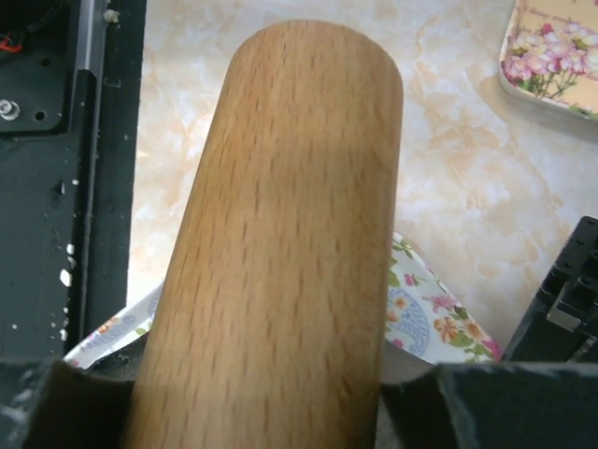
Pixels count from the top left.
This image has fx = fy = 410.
**Question:** How far does point x=33, y=95 sit from point x=263, y=122? Measure in cm. Roughly is fine. Tell me briefly.
**Answer:** Estimated: 26 centimeters.

**Question:** Range to point x=428, y=257? Measure in cm. Roughly is fine. Tell me briefly.
**Answer:** 25 centimeters from the camera.

**Question:** Which is closer to where the photo was taken from, point x=33, y=95 or point x=217, y=279? Tell me briefly.
**Answer:** Point x=217, y=279 is the nearer one.

**Question:** What's the camera's distance to point x=499, y=36? Measure in cm. Roughly is fine. Tell me briefly.
**Answer:** Its depth is about 28 centimeters.

**Question:** Tell me the distance from the camera to point x=234, y=160. Measure in cm. Roughly is fine. Tell me briefly.
**Answer:** Maybe 8 centimeters.

